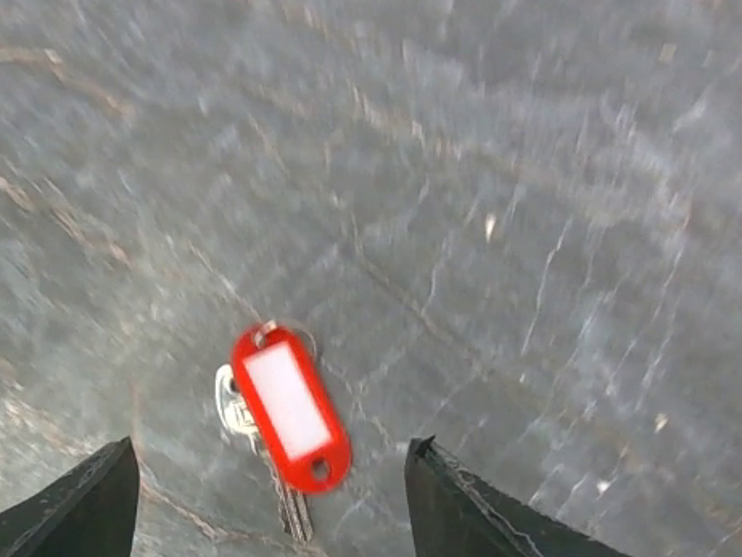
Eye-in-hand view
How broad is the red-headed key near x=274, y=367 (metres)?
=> 0.020 m
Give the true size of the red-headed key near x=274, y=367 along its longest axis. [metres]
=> 0.050 m
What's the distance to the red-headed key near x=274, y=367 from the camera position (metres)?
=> 0.191 m
